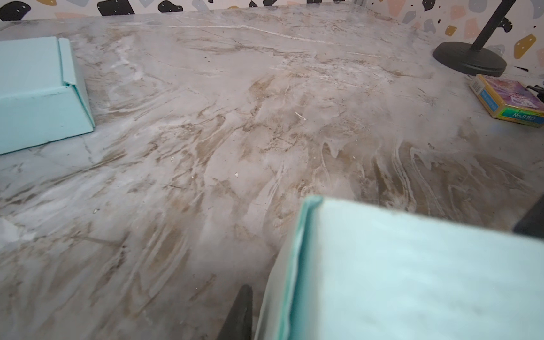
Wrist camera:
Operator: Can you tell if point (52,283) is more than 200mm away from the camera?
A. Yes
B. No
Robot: B.
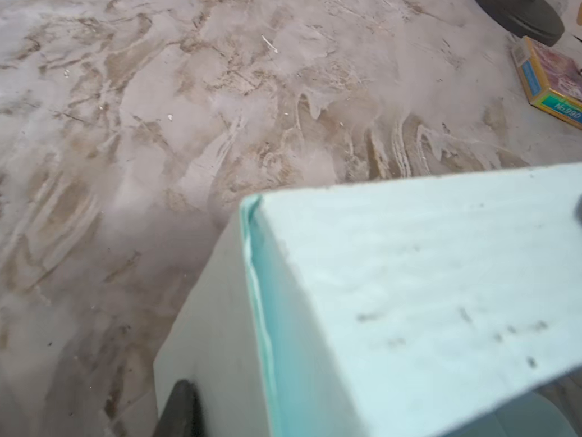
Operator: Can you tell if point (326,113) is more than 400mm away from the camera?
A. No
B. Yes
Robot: A.
